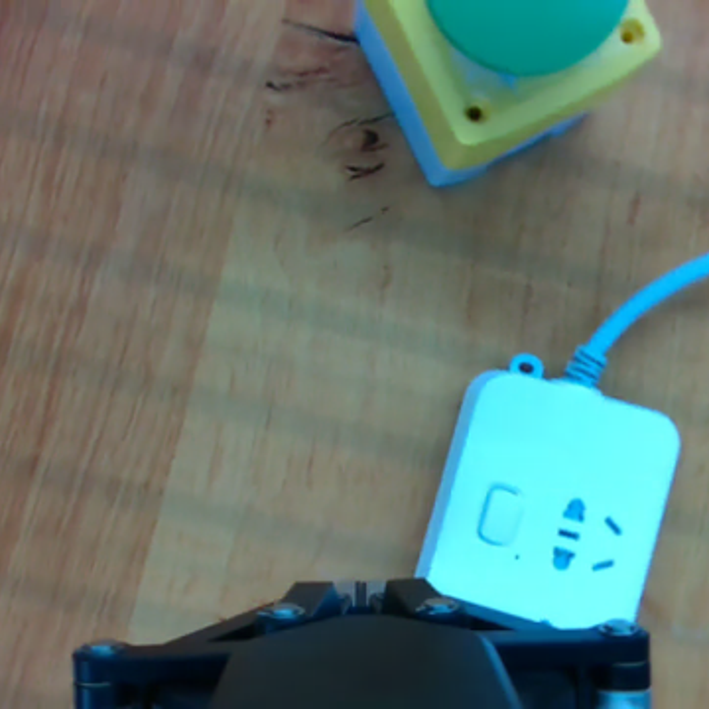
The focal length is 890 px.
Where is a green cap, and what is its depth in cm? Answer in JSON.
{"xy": [528, 38], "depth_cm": 24.7}
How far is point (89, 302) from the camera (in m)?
0.320
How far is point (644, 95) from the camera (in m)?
0.338
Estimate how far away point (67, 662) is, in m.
0.318
